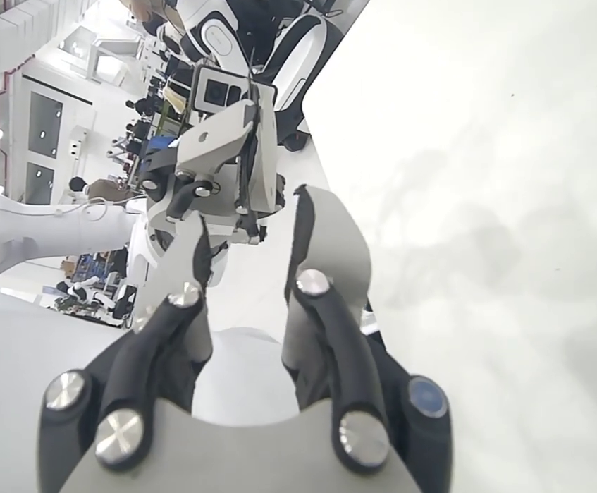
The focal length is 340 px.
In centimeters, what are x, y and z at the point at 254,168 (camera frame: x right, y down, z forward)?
(-1.9, -3.4, 13.5)

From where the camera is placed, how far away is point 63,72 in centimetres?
415.8

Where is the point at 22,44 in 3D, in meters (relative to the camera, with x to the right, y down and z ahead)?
(-3.702, -2.726, 3.537)

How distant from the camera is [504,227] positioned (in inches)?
9.73

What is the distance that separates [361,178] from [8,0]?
19.000 ft

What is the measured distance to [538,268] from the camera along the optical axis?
22.6 cm

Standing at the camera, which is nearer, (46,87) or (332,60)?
(332,60)

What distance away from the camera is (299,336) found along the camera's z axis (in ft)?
0.28

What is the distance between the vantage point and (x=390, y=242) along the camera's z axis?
1.065 ft

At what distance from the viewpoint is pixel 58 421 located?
58mm

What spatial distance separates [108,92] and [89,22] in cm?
120.5

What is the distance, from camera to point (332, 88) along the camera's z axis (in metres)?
0.49

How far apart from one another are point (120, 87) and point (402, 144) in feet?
18.02

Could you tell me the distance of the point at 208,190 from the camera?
0.16 meters

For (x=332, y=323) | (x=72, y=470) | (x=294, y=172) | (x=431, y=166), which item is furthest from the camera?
(x=294, y=172)

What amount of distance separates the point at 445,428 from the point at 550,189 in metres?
0.22

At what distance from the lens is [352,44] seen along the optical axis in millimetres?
480

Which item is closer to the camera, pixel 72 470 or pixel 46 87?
pixel 72 470

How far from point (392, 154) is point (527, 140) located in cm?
12.3

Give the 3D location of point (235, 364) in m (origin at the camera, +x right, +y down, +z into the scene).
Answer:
(-0.085, 0.157, 0.433)

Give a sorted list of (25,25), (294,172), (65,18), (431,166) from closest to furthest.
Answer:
1. (431,166)
2. (294,172)
3. (25,25)
4. (65,18)

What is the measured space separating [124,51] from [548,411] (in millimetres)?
5282
